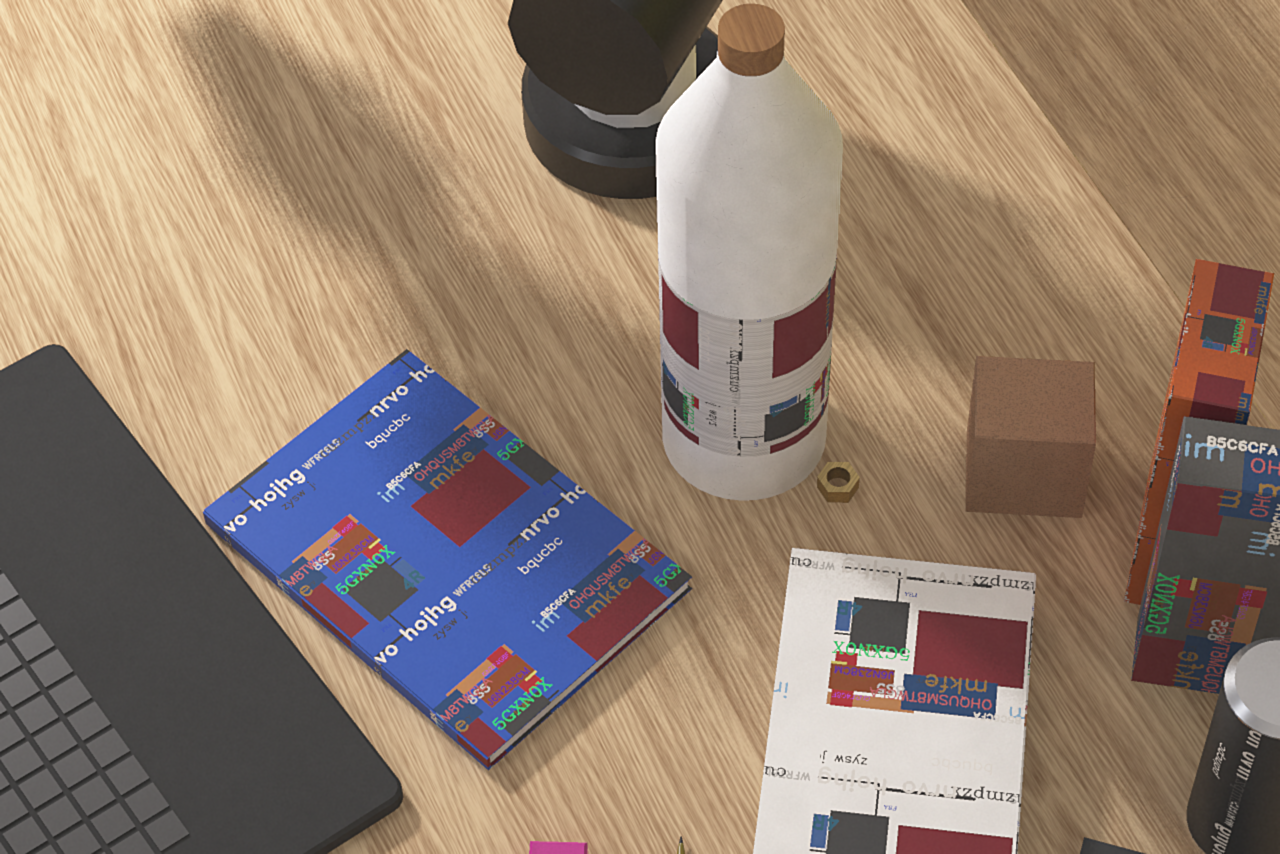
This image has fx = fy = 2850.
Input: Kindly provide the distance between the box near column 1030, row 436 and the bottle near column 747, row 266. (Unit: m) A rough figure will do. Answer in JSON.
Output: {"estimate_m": 0.2}
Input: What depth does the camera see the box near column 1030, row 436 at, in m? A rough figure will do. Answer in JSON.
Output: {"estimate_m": 1.4}
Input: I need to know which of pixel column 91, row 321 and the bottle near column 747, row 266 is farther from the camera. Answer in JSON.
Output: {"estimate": "pixel column 91, row 321"}
